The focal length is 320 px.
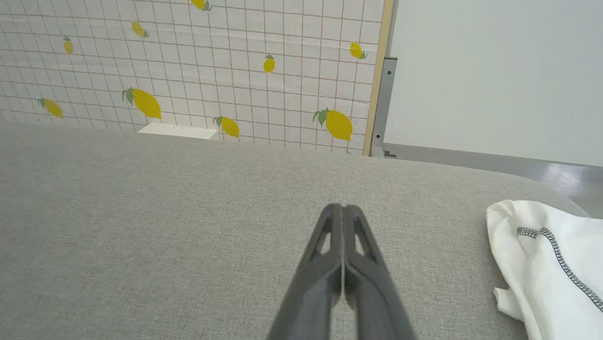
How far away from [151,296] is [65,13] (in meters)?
1.02

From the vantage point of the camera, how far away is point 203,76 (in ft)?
3.14

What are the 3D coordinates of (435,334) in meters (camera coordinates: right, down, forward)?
(0.097, 0.119, 0.217)

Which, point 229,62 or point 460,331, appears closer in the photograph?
point 460,331

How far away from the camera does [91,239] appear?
0.29 meters

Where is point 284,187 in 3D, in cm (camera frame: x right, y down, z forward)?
(-1.9, 2.1, 36.6)

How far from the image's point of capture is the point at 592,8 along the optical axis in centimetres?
81.9

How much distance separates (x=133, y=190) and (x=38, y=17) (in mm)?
941

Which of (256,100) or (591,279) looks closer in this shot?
(591,279)

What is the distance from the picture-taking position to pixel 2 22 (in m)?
0.98

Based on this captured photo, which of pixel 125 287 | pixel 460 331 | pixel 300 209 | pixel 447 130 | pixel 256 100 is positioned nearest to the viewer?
pixel 460 331

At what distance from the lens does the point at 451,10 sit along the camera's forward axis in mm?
890

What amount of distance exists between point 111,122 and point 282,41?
0.64m

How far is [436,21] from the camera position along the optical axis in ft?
2.99

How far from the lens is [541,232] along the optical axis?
0.847ft

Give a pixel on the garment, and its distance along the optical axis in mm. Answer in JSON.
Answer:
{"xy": [602, 302], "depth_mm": 217}

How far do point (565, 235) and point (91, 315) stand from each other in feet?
1.27

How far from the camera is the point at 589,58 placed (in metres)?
0.88
